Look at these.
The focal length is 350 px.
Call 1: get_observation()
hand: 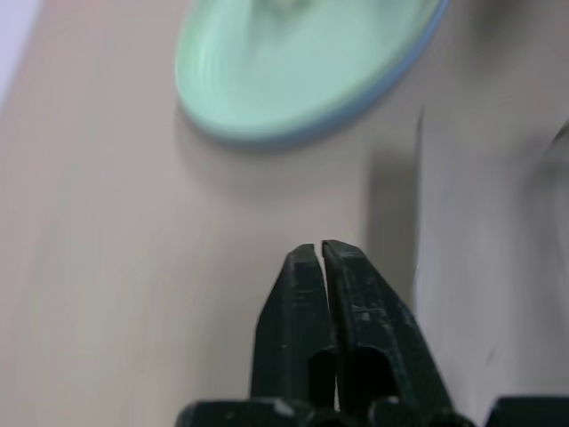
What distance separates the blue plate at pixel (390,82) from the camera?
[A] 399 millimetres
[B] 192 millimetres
B
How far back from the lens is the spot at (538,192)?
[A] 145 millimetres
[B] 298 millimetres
A
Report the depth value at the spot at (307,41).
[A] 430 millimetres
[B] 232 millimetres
B
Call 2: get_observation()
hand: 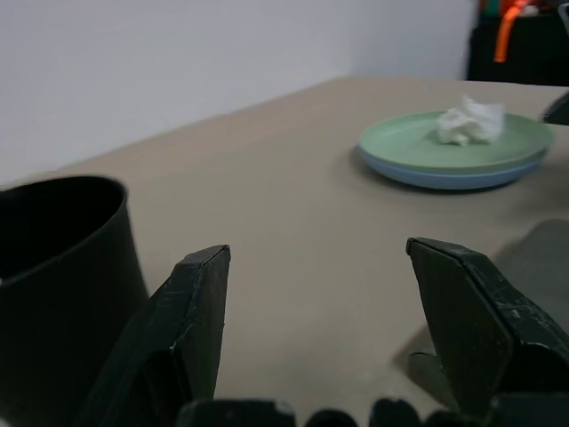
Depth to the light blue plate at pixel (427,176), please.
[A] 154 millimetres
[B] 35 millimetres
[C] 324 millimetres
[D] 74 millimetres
C
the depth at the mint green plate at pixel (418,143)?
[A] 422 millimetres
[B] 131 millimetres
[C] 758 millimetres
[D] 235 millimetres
A
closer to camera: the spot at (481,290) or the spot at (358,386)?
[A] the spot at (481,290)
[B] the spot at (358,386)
A
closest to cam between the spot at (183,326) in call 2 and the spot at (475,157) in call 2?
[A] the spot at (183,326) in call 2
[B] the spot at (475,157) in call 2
A
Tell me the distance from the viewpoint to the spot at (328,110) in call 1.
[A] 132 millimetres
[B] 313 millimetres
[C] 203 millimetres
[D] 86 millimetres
C
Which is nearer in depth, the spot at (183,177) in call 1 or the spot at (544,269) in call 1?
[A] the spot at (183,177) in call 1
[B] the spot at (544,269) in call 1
B
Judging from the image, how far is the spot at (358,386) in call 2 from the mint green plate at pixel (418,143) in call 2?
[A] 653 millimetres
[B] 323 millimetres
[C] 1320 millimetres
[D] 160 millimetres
B
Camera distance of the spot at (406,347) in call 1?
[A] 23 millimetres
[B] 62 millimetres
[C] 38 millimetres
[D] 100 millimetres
B
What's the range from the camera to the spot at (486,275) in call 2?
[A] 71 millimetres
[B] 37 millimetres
A
